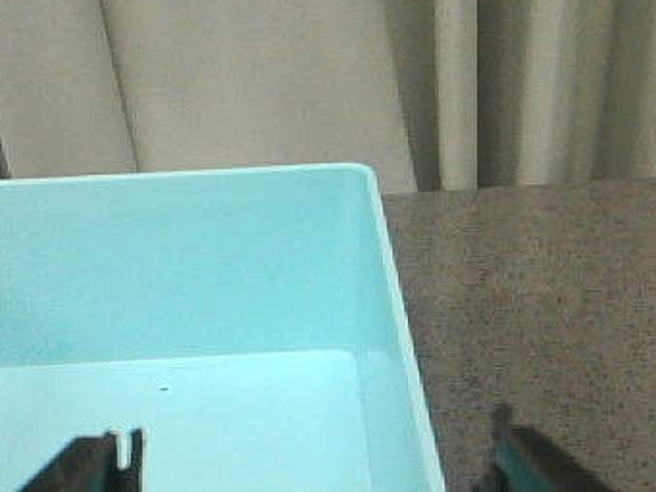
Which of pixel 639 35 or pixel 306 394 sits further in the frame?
pixel 639 35

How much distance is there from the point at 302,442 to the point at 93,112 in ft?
1.005

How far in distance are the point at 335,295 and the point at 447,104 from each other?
0.236 metres

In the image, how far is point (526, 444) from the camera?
0.351 feet

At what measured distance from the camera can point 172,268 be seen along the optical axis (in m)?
0.456

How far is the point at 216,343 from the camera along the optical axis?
0.476 meters

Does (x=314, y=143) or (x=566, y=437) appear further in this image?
(x=314, y=143)

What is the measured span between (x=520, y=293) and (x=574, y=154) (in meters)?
0.199

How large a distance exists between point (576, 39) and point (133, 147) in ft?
1.022

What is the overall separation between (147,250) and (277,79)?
0.712ft

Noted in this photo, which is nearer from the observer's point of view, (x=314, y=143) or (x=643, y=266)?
(x=643, y=266)

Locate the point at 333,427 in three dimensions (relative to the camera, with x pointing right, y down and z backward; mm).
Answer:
(3, 82, -424)

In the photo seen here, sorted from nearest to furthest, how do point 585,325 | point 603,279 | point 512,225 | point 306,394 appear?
point 306,394 → point 585,325 → point 603,279 → point 512,225

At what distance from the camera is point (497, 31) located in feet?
2.152

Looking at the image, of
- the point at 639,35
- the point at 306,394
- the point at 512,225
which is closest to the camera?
the point at 306,394

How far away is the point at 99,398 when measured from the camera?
0.451 meters

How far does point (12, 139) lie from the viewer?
623 mm

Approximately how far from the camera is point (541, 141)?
0.673 metres

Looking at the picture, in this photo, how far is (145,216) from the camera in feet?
1.454

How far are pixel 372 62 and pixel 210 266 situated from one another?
0.233 meters

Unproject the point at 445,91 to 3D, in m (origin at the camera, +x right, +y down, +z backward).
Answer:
(0.080, -0.105, -0.650)

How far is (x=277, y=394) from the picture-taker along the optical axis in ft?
1.469

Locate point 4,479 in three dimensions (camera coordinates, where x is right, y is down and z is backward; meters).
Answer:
(-0.139, 0.101, -0.401)
